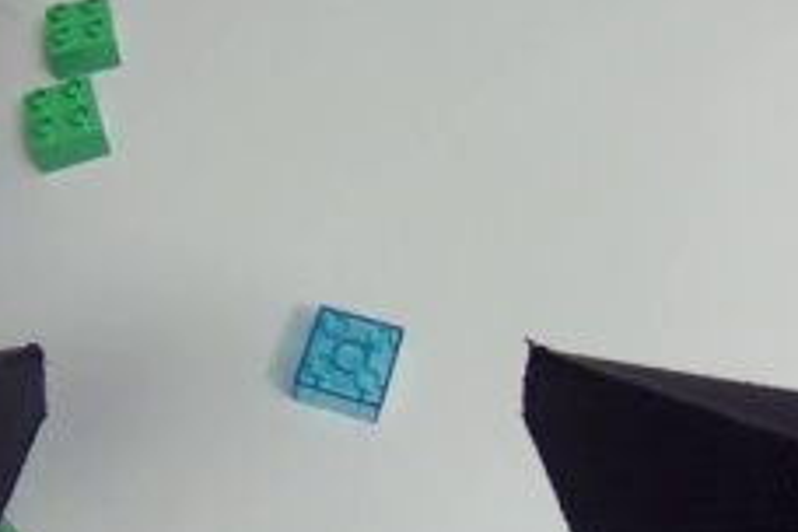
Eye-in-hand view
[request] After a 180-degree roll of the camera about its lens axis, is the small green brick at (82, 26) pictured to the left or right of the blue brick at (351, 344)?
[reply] right
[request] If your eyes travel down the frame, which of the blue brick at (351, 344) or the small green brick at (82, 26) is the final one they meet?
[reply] the blue brick
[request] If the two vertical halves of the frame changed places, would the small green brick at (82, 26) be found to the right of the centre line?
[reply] yes
